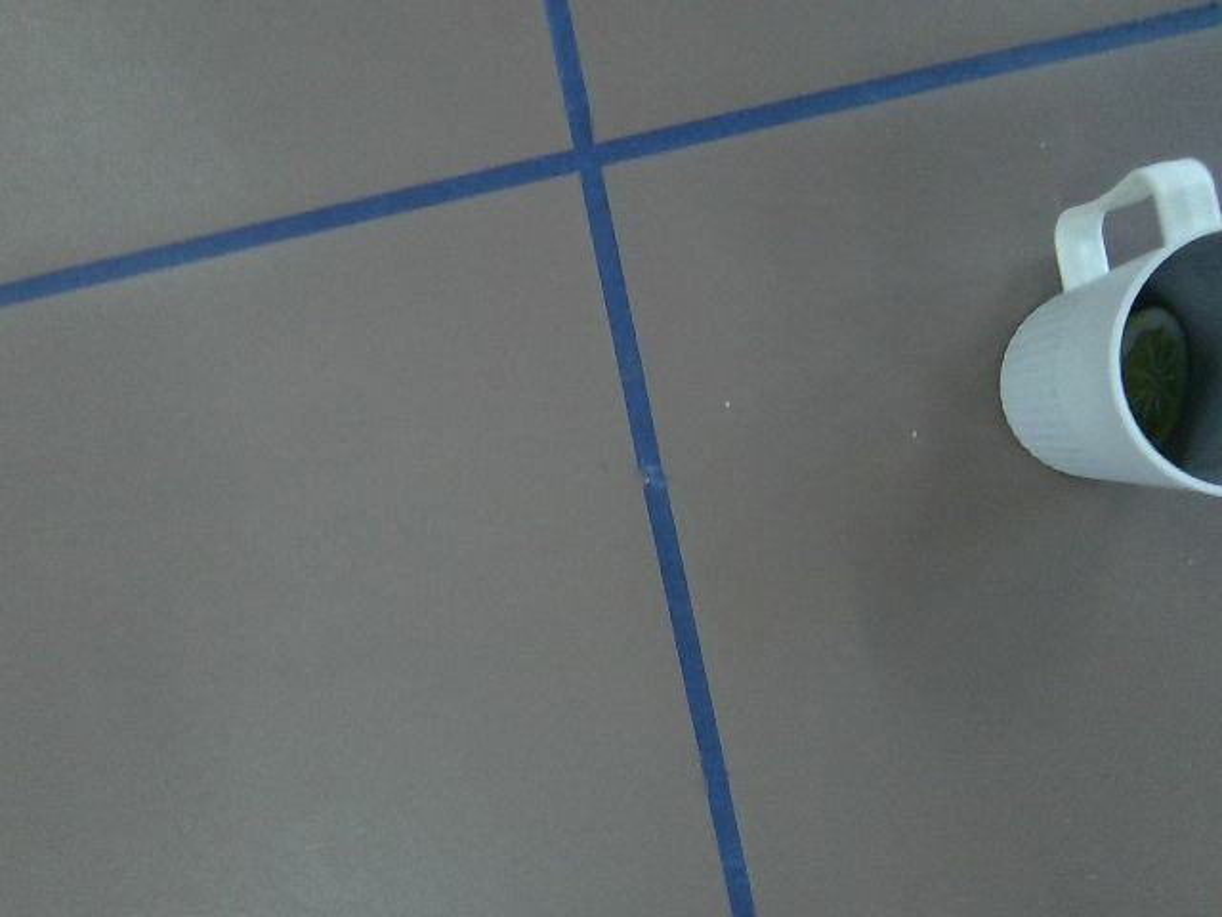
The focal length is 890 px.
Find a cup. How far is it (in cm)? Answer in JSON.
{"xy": [1066, 367], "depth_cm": 30.8}
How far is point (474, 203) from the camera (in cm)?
37.9
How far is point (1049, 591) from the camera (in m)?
0.370
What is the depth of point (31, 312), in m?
0.388
